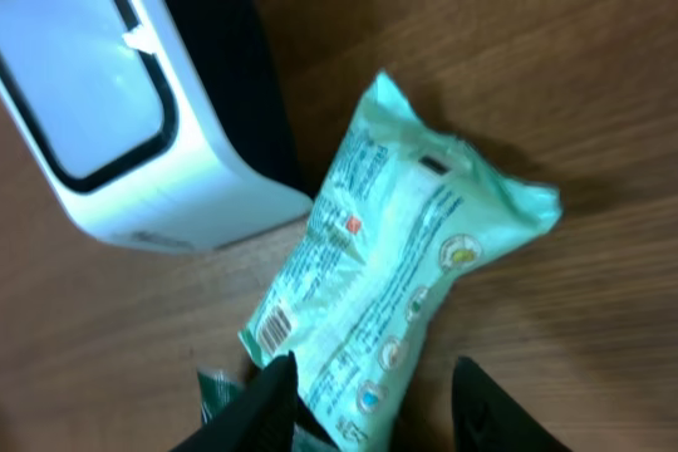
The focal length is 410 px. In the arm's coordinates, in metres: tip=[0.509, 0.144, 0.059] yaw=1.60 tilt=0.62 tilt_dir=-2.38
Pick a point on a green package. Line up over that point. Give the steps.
Green package: at (421, 214)
Going straight down, the gripper lands at: (417, 343)
Error right in the image ≈ 0.003 m
Error up in the image ≈ 0.039 m
Image right, in the arm's axes = (cos(yaw), sin(yaw)) = (cos(1.60), sin(1.60)) = (-0.029, 1.000)
Image up, in the arm's axes = (-sin(yaw), cos(yaw)) = (-1.000, -0.029)
Move = error right × image right + error up × image up = 0.003 × (-0.029, 1.000) + 0.039 × (-1.000, -0.029) = (-0.039, 0.002) m
Goal = tip + move = (0.509, 0.144) + (-0.039, 0.002) = (0.470, 0.146) m
Length of the move = √((-0.039)² + 0.002²) = 0.039 m
Lined up before moving (within 0.02 m)? 0.039 ≥ 0.02, so no
